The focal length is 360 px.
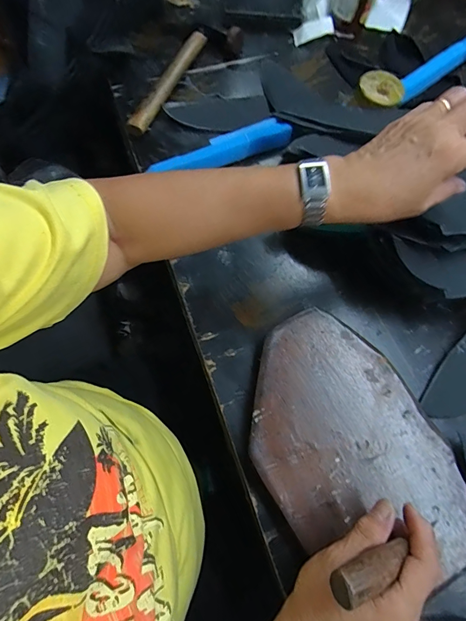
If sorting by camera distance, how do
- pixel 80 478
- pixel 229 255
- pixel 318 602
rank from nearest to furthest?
pixel 80 478 < pixel 318 602 < pixel 229 255

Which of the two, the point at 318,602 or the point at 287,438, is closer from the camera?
the point at 318,602

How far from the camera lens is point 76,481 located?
216 millimetres

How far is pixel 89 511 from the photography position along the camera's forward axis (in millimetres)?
213

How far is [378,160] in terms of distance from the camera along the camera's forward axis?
281 mm

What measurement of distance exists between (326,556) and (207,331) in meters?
0.23

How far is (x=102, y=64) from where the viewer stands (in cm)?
52.9

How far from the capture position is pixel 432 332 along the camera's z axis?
0.41 metres

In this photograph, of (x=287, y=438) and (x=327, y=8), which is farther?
(x=327, y=8)

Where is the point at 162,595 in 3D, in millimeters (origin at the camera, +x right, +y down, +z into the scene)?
(-54, 220, 276)

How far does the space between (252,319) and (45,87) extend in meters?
0.50

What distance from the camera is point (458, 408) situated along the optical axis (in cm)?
38.5

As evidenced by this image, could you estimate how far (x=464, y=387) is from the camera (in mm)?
391

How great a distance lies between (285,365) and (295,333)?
0.04m

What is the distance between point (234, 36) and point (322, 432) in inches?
22.70

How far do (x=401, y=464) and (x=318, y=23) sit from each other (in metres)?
0.64

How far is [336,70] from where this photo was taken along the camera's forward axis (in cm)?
55.5

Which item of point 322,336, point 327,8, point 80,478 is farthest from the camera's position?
point 327,8

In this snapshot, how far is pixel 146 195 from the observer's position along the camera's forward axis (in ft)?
0.96

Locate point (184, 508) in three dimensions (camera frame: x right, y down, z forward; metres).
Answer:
(-0.051, 0.206, 0.373)

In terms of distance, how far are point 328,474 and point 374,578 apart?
100 mm

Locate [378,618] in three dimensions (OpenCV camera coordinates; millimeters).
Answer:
(101, 212, 247)

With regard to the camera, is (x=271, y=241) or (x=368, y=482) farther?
(x=271, y=241)
